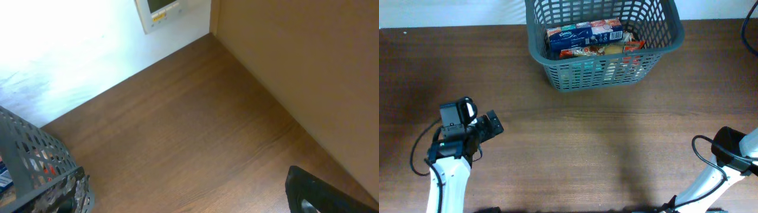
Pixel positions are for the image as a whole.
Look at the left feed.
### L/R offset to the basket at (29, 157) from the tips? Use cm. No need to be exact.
26 cm left, more or less.

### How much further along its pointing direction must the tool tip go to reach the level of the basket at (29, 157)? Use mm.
The basket at (29, 157): 176 mm.

